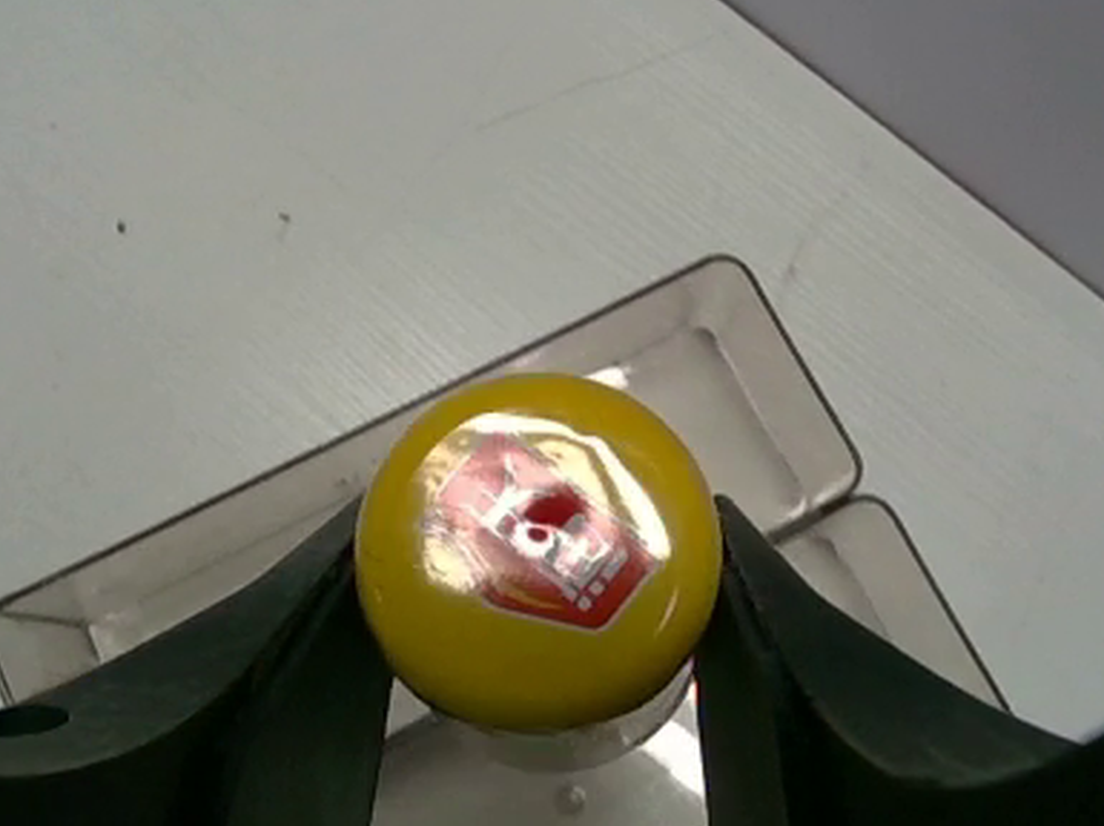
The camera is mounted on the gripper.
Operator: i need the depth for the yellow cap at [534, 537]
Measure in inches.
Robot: 4 inches
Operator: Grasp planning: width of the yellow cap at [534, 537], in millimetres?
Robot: 36 millimetres
